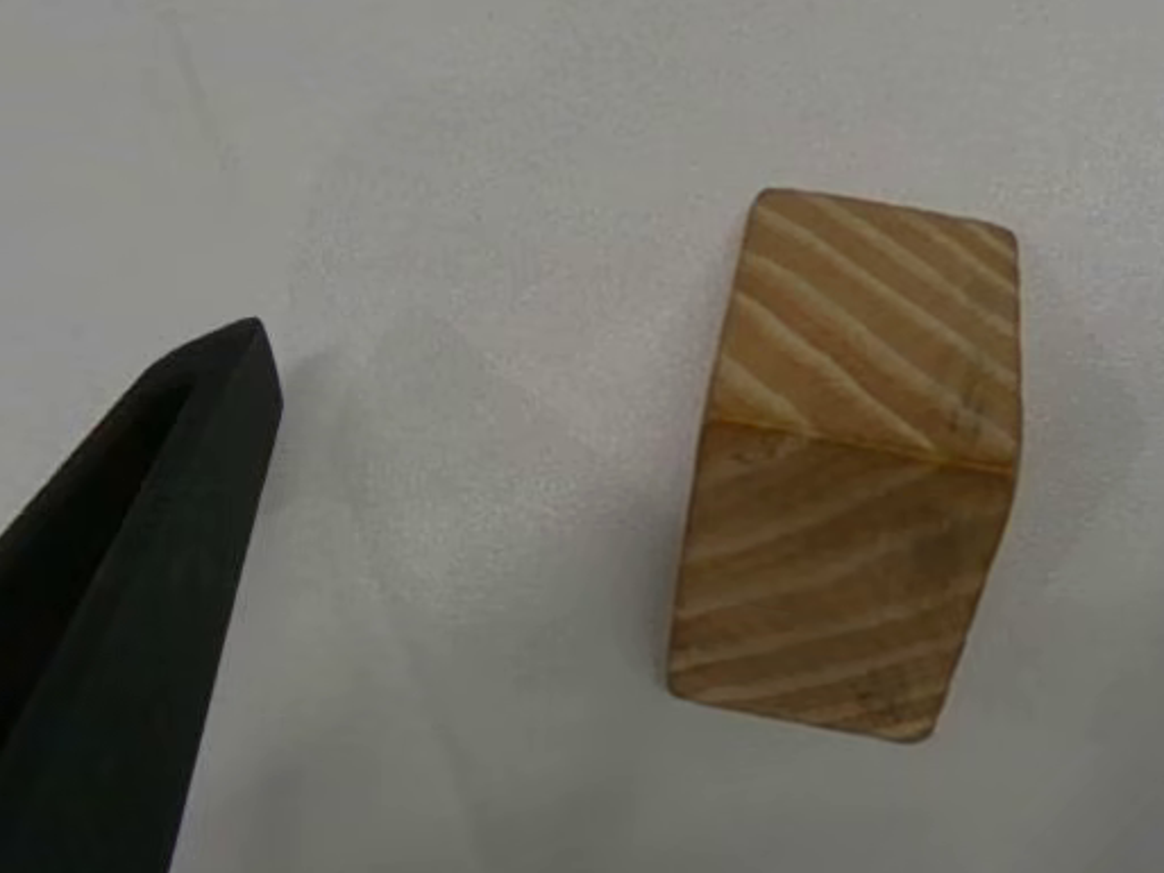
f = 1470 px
approx. length of the chunky wood block: 4.6cm
grip width for the chunky wood block: 2.4cm
the chunky wood block depth estimate: 11.5cm
